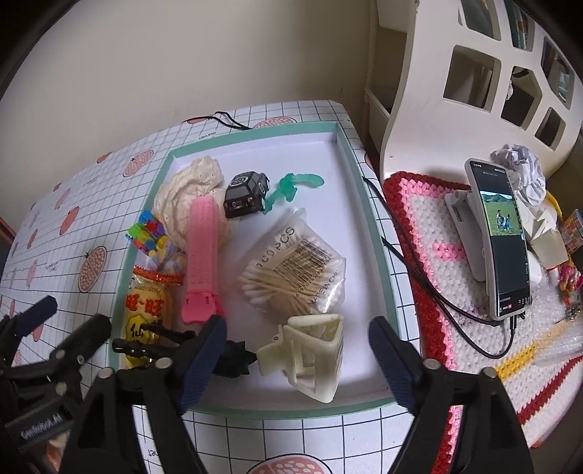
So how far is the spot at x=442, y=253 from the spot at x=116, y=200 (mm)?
Roughly 451 millimeters in a straight line.
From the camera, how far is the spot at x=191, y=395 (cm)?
I'd say 6.4 centimeters.
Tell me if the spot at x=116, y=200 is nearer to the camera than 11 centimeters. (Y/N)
N
